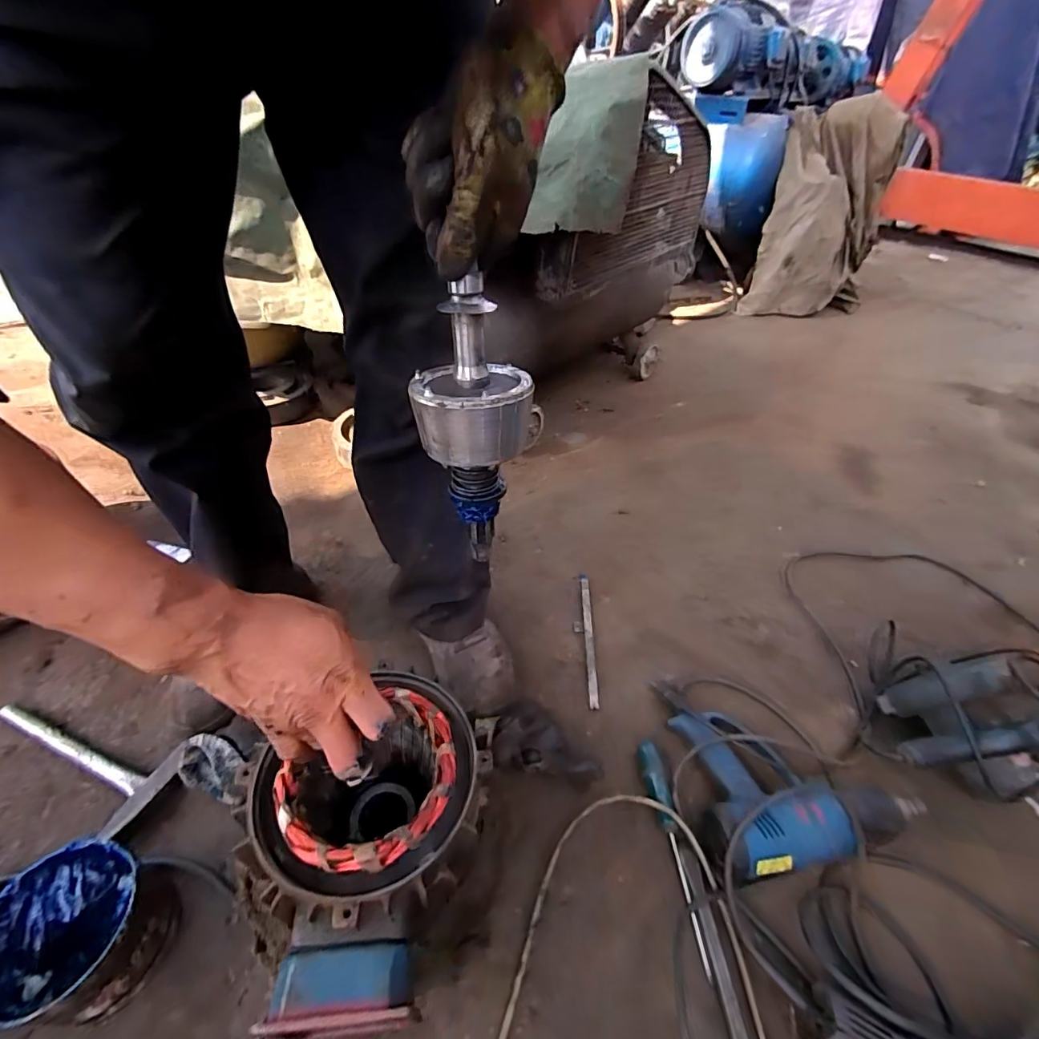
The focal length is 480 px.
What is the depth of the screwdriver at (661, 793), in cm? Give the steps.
Opposite edges: (648, 740), (710, 983)
Physical size across the view ≈ 29.2 cm
Size in pixels = sqrt((710 - 648)^2 + (983 - 740)^2) = 251 px
Distance from the camera = focal length * physical size / size in pixels = 480 * 29.2 / 251 = 55.8 cm
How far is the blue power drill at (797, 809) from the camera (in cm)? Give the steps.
Opposite edges: (667, 722), (905, 827)
Physical size across the view ≈ 32.3 cm
Size in pixels = sqrt((905 - 667)^2 + (827 - 722)^2) = 260 px
Distance from the camera = focal length * physical size / size in pixels = 480 * 32.3 / 260 = 59.6 cm
